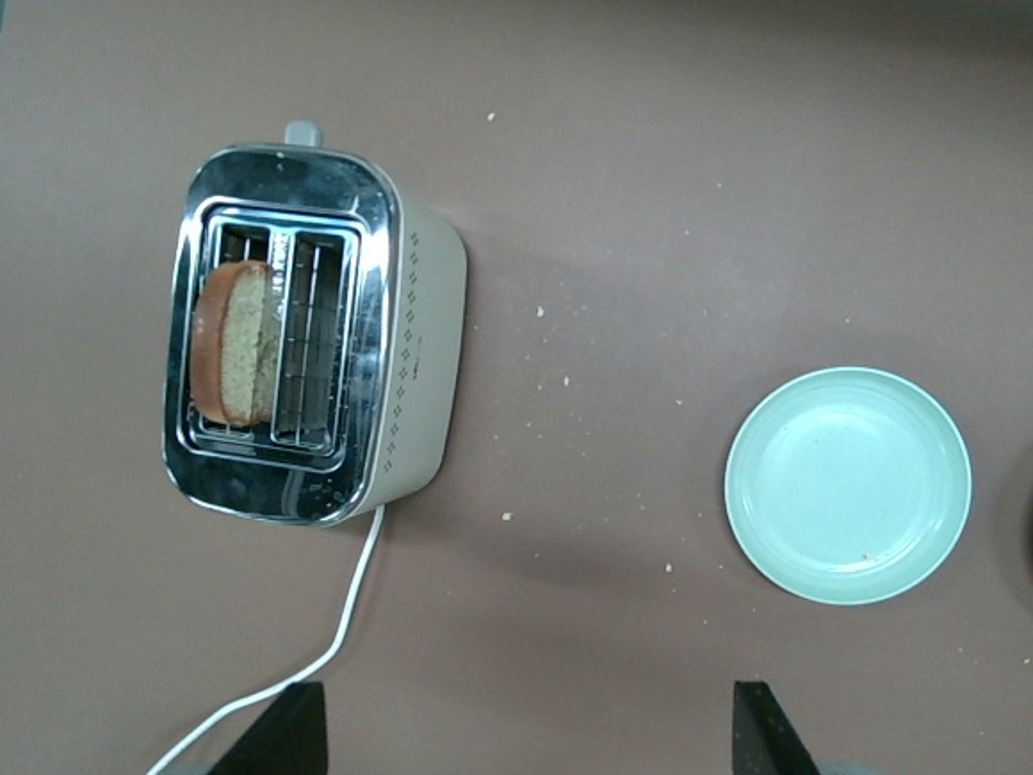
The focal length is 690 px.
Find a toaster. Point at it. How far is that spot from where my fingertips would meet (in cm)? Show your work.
Where the fingertips would meet: pixel (532, 696), depth ~ 16.4 cm
Toaster: pixel (369, 268), depth ~ 44.1 cm
Forward = object depth - fingertip depth = 44.1 - 16.4 = 27.7 cm
Right of the fingertips ~ -12.2 cm
Down from the fingertips ~ -16.9 cm
Total distance = sqrt(forward**2 + right**2 + down**2) = sqrt(27.7**2 + (-12.2)**2 + (-16.9)**2) = 34.7 cm
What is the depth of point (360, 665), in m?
0.65
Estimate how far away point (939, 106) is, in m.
0.56
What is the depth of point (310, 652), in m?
0.66
